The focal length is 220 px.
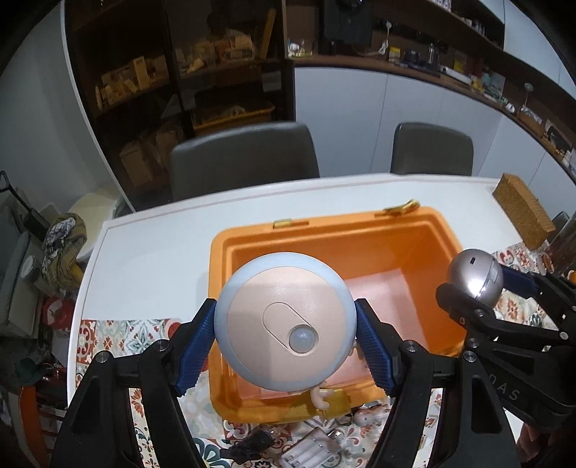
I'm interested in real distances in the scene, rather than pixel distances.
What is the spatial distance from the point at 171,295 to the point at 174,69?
30.38 inches

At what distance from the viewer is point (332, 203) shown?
468 mm

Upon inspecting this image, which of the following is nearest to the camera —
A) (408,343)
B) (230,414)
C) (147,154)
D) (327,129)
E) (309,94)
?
(408,343)

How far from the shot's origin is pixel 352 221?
0.795ft

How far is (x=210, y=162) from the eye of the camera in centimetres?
49.4

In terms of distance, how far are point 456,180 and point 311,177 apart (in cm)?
48.3

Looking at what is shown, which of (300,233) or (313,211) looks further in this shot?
(313,211)

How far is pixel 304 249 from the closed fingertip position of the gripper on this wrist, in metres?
0.135

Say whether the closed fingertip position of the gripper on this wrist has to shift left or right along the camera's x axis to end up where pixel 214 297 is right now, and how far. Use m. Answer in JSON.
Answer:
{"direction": "left", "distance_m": 0.065}

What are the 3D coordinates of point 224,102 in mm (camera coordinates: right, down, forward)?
(-312, -732, 934)

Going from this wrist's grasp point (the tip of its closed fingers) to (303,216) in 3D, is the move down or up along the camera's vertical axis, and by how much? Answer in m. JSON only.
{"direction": "up", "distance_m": 0.093}

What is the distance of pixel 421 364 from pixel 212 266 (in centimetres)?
19.7

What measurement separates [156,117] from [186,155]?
847mm

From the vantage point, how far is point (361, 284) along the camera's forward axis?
335 mm

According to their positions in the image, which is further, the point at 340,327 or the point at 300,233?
the point at 300,233

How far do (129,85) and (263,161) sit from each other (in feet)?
2.362

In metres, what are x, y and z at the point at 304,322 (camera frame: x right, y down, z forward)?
(0.008, 0.033, 0.090)

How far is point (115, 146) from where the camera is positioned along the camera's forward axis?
0.738 m

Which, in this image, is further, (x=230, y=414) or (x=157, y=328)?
(x=157, y=328)

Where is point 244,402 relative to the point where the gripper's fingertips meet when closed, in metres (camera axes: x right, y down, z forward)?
(-0.033, 0.093, 0.013)

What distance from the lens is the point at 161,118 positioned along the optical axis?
3.179ft

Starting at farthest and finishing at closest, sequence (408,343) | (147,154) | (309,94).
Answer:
(147,154)
(309,94)
(408,343)

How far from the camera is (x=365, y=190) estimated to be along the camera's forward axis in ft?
1.615

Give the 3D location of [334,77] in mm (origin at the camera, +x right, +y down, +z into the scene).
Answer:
(178, -605, 621)

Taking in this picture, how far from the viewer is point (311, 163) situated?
1.784ft

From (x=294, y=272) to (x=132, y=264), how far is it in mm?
445

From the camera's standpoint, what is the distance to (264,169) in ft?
1.740
